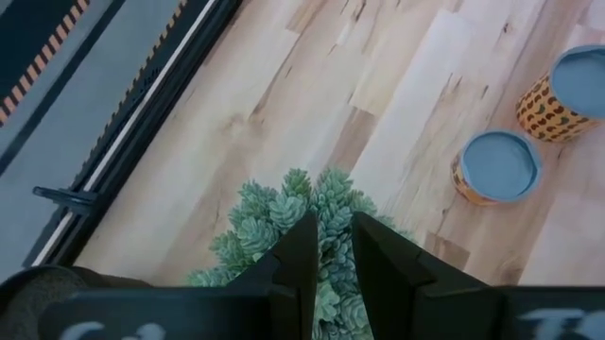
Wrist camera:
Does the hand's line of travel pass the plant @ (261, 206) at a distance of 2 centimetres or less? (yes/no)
No
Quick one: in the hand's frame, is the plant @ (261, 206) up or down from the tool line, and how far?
Down 3.4 centimetres
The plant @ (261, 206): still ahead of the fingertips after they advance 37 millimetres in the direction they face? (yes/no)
Yes
